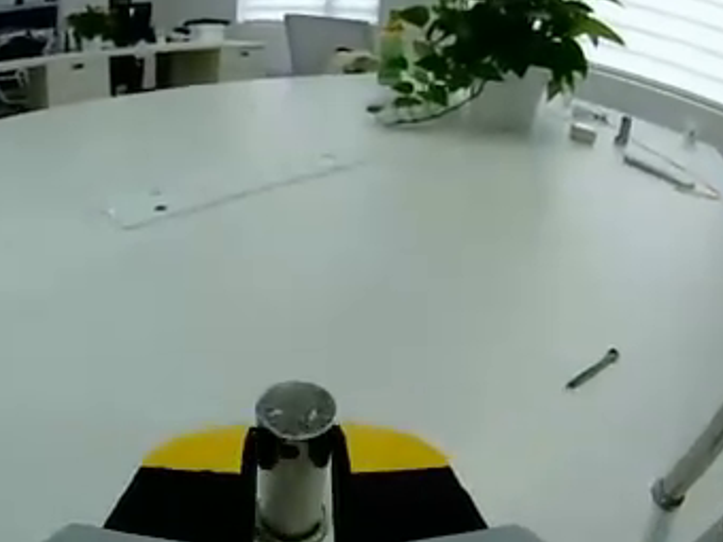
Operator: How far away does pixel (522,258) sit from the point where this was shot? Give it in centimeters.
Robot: 33.4
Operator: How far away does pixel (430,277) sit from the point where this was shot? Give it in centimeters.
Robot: 29.5
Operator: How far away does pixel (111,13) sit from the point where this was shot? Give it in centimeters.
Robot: 238.9
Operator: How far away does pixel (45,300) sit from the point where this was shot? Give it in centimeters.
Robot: 21.3
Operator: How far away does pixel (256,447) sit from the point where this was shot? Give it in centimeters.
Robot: 10.7
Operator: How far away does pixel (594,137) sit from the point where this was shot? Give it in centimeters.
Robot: 80.8
